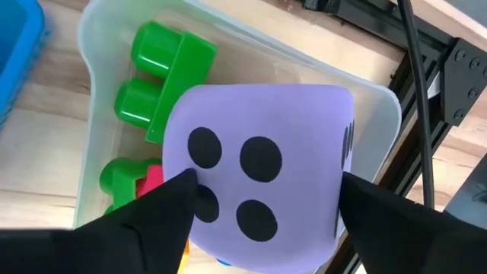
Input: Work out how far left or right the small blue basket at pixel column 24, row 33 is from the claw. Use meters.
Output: I'd say 0.091 m left.
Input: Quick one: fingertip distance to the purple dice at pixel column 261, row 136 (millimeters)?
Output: Approximately 27 mm.
